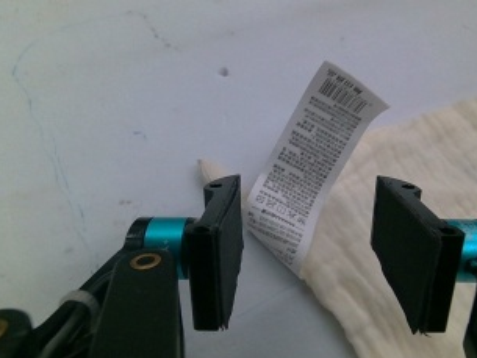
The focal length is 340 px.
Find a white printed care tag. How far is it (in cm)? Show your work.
Location: (338, 107)
Endpoints: (267, 246), (356, 81)
Size in pixels = sqrt((356 - 267)^2 + (246 - 81)^2) = 187 px
True size ≈ 7.4 cm
Depth = focal length * true size / size in pixels = 340 * 7.4 / 187 = 13.5 cm
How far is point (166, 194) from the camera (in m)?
0.144
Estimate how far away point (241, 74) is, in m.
0.188
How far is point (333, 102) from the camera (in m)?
0.132
